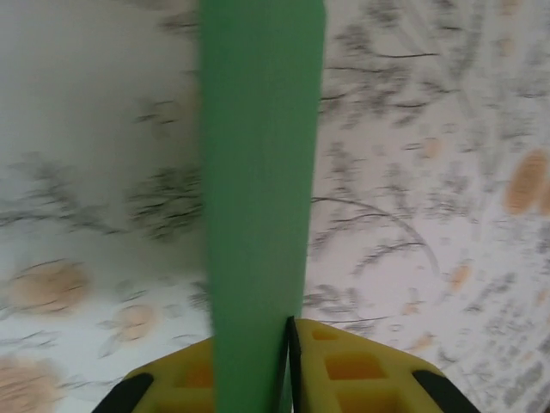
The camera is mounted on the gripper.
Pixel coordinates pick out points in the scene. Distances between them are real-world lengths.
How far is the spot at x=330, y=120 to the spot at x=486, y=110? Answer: 8.8 centimeters
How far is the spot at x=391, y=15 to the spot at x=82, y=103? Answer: 9.8 centimeters
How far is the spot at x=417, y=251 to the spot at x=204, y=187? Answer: 11.6 centimeters
